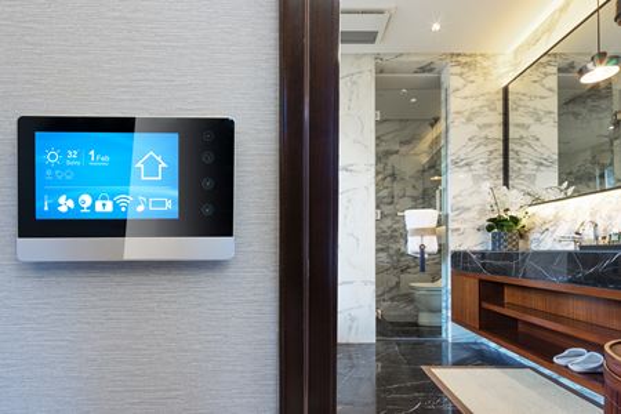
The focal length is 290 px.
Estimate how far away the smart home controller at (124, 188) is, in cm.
32.3
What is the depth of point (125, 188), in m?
0.311
